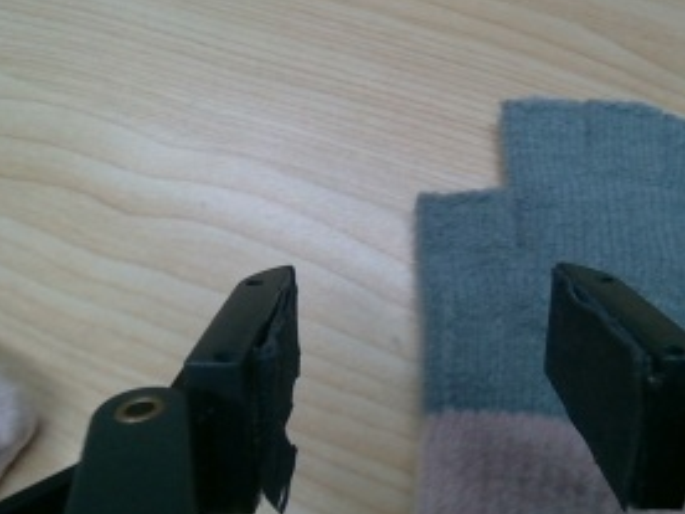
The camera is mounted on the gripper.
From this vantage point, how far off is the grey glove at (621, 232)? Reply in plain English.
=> Roughly 14.7 cm.
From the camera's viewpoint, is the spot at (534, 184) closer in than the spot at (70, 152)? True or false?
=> true
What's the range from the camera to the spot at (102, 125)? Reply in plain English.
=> About 19.3 cm from the camera.
